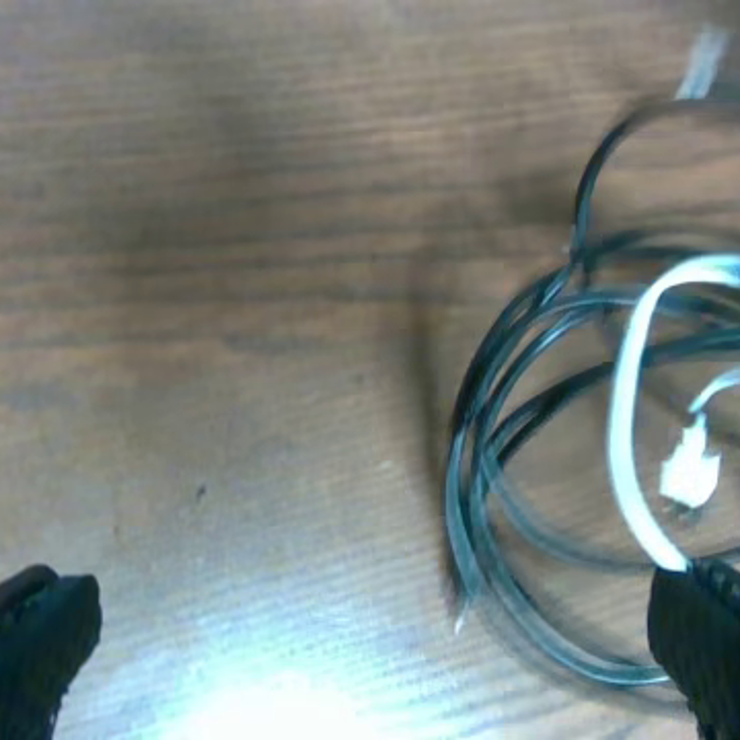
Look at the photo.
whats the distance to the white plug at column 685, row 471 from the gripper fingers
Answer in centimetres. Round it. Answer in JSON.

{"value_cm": 24}

